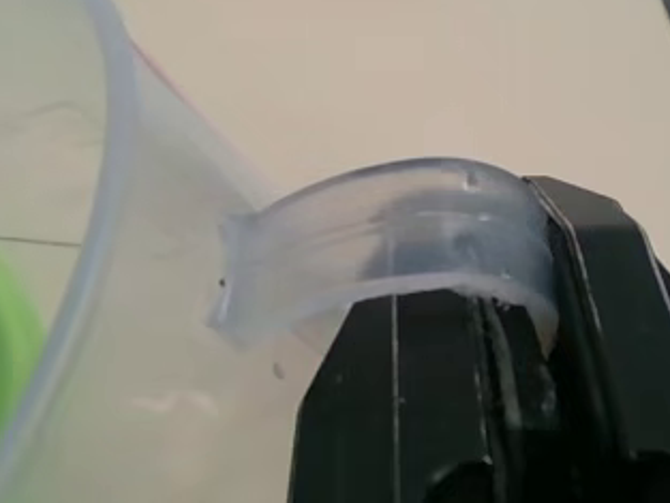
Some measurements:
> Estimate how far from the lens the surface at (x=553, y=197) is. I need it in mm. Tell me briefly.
The camera is 79 millimeters from the surface at (x=553, y=197).
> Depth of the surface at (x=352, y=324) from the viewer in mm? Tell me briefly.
About 69 millimeters.
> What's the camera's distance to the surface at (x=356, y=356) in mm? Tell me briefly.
Roughly 65 millimeters.
